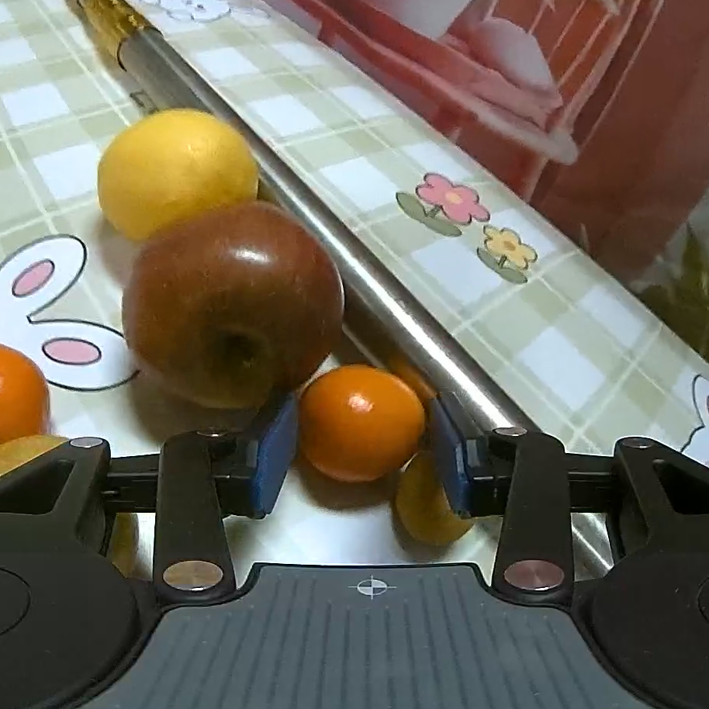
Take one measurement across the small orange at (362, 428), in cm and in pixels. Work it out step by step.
Physical span: about 3.6 cm
Endpoints: (361, 364), (363, 483)
Span in pixels = sqrt((363 - 361)^2 + (483 - 364)^2) = 119 px
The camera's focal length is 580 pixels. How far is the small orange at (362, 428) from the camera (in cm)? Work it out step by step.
Distance = focal length * physical span / span in pixels = 580 * 3.6 / 119 = 17.5 cm
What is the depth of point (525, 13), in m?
0.456
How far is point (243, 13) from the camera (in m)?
0.409
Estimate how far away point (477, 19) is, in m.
0.486
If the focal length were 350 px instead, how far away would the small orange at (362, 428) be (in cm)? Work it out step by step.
Distance = focal length * physical span / span in pixels = 350 * 3.6 / 119 = 10.6 cm
